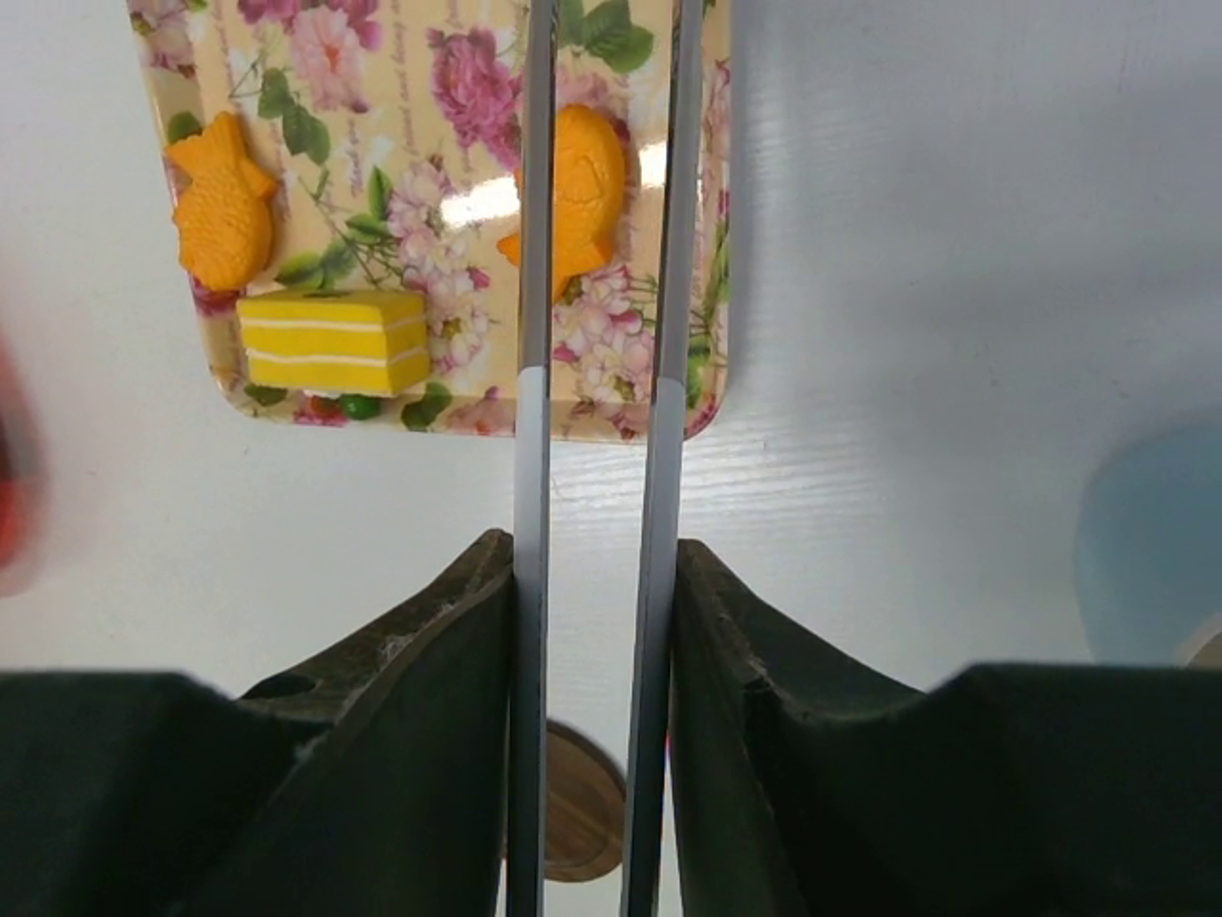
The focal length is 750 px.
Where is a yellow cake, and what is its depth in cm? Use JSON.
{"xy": [316, 342], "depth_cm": 26.7}
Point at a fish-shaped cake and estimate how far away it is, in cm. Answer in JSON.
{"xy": [222, 214], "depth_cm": 27.3}
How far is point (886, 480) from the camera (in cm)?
24.6
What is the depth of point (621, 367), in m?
0.262
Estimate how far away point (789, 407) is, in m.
0.249
